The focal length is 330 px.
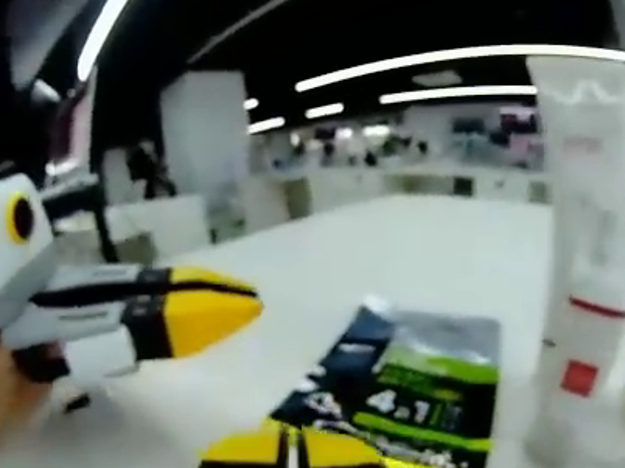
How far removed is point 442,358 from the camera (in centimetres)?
20.3

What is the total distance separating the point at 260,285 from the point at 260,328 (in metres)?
0.110

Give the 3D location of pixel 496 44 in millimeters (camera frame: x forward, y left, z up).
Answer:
(3462, -2504, 2702)

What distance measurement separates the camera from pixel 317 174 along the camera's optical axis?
10.112ft

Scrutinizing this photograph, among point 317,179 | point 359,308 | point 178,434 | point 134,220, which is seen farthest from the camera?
point 317,179

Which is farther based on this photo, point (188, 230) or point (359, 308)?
point (188, 230)

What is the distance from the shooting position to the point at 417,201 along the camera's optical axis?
91.3 cm

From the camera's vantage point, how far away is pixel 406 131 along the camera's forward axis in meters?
4.940

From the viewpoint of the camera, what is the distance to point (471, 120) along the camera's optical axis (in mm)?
4467

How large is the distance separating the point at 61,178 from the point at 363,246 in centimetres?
71.2

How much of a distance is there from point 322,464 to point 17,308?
16.6cm

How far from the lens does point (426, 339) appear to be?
0.230m

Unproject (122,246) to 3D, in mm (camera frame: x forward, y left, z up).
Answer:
(1568, 1021, -38)

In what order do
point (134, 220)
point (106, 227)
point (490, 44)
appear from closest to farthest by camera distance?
point (106, 227) → point (134, 220) → point (490, 44)

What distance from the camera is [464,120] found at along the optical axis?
4537mm

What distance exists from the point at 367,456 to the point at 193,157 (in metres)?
4.482

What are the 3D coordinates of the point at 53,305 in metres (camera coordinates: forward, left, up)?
(0.141, 0.146, -0.035)

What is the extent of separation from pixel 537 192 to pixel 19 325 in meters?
2.518

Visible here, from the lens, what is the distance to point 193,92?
13.230 feet

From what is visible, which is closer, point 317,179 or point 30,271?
point 30,271

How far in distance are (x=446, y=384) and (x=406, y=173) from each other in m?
2.682

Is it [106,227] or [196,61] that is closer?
[106,227]

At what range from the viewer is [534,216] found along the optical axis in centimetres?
63.1
